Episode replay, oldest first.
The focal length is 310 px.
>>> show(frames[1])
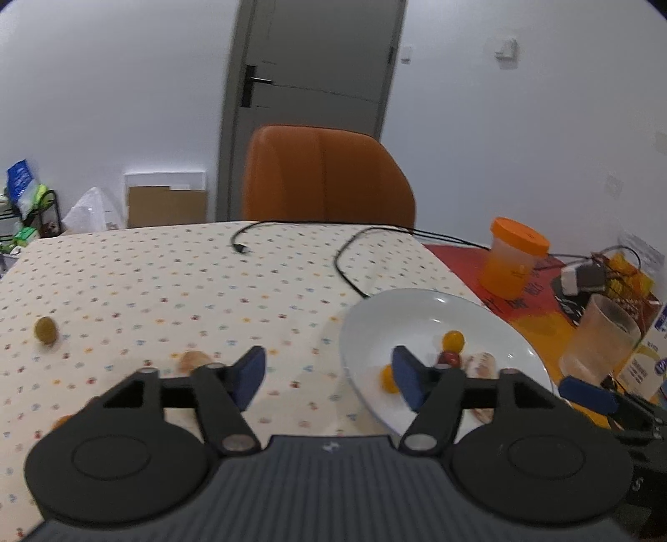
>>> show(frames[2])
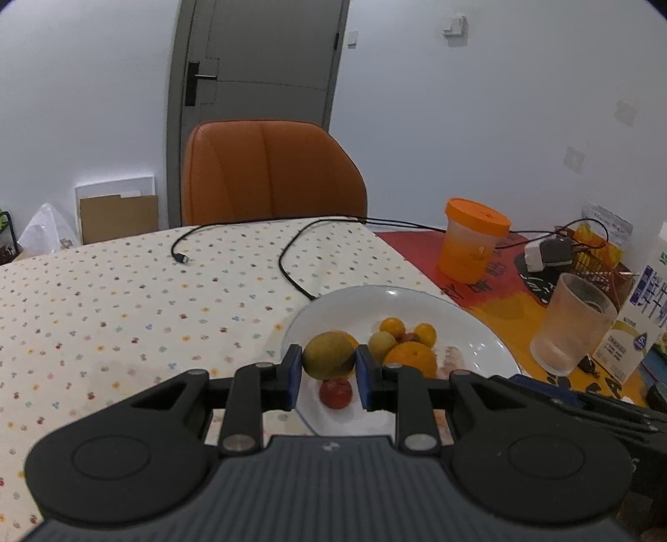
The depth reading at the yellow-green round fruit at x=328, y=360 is 0.136m.
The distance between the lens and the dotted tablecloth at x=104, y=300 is 0.280m.
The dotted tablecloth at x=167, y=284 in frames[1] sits 0.325m from the camera.
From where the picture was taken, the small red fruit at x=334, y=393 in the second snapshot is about 0.219m away.
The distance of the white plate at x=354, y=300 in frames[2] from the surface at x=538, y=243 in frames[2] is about 0.452m.
